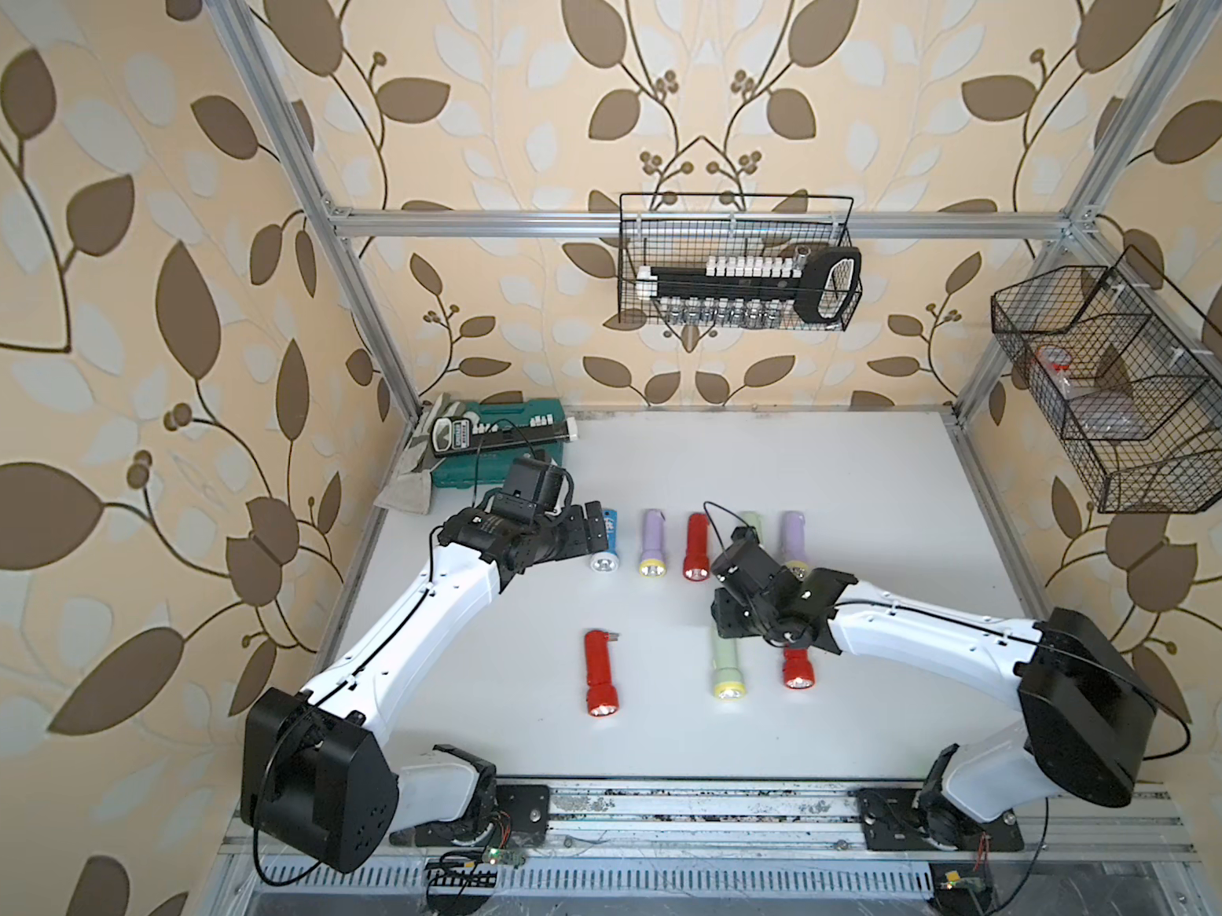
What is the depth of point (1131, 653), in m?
0.842
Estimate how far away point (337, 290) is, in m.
1.006
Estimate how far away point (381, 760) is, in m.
0.426
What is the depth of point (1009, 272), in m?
1.009
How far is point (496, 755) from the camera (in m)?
0.858
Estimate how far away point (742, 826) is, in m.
0.758
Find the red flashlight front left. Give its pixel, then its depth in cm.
(603, 697), 83.6 cm
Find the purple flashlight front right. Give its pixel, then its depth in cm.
(793, 525), 102.1 cm
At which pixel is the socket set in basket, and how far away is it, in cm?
(822, 284), 84.9 cm
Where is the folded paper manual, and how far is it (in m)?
(410, 491), 1.093 m
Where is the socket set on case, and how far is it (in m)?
(446, 436), 1.096 m
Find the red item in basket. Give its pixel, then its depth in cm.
(1057, 361), 81.6 cm
